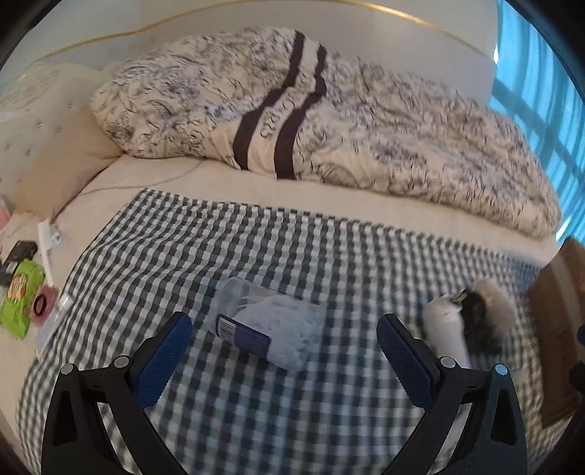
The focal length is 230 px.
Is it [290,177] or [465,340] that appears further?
[290,177]

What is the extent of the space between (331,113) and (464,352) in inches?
20.98

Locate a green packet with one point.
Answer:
(20,298)

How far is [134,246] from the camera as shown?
10.30 inches

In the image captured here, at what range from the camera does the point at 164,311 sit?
0.699 ft

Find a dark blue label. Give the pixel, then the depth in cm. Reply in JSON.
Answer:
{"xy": [248, 339], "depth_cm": 16.5}

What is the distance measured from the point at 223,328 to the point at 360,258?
187 millimetres

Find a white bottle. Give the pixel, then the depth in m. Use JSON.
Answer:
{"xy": [444, 327], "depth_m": 0.177}

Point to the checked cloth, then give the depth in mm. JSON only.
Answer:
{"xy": [277, 249], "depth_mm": 281}

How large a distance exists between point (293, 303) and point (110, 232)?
11.81 inches

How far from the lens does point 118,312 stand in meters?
0.20

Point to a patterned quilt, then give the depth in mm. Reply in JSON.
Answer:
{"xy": [329, 109], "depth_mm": 473}

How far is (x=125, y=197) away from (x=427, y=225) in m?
0.57

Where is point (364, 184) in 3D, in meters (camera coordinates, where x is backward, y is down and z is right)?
(-0.377, -0.119, 0.147)

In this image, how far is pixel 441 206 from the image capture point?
37.1 centimetres

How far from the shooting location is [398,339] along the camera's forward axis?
0.09m

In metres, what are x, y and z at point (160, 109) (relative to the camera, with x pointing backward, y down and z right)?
(-0.436, -0.368, -0.319)

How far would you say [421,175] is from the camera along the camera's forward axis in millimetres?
342

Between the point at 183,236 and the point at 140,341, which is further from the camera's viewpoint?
the point at 183,236

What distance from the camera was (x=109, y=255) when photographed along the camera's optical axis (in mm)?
245

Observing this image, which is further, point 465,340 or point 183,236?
point 183,236

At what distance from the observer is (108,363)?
0.526ft
